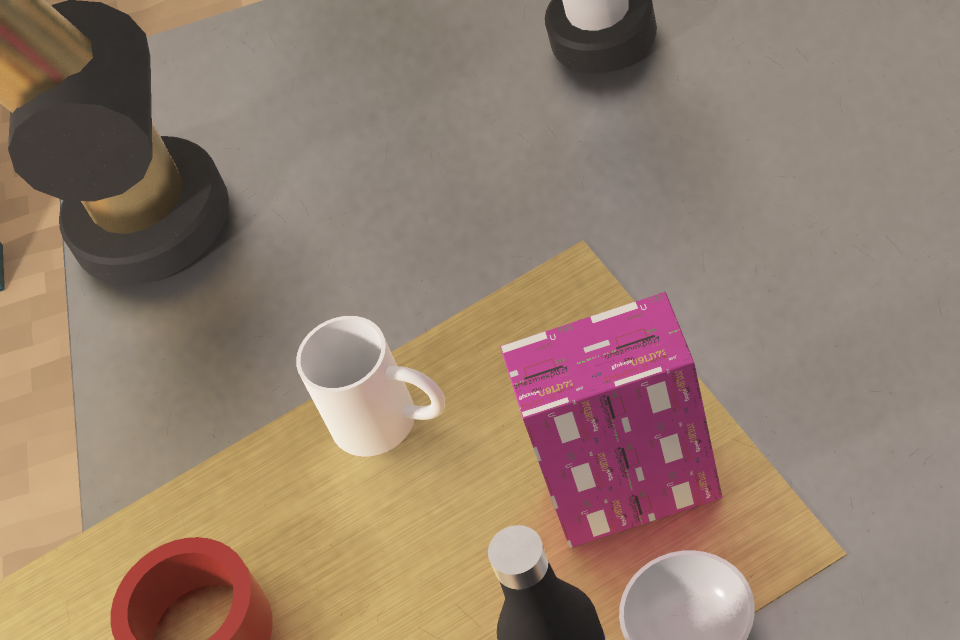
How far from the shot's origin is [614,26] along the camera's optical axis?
143.1 cm

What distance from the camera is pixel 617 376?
1.06 metres

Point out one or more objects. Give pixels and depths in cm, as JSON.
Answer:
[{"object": "mug", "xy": [367, 402], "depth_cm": 121.7}]

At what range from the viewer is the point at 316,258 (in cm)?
139.7

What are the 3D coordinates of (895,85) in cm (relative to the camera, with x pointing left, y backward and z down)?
(-33.1, -137.2, -18.7)

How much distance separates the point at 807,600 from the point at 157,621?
45.4 centimetres

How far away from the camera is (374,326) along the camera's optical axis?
48.30 inches

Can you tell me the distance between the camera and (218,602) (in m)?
1.22

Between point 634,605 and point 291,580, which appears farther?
point 291,580

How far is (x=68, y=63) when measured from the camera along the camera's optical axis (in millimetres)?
1283

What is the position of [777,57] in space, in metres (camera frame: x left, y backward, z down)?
(-0.245, -1.418, -0.216)

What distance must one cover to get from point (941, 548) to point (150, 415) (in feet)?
1.97

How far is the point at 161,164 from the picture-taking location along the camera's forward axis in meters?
1.39

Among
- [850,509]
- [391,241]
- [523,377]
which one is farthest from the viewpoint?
[391,241]

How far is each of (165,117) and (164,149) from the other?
148 mm

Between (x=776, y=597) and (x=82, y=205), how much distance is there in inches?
26.53

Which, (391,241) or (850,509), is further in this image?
(391,241)

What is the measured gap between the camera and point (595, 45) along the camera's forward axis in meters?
1.42
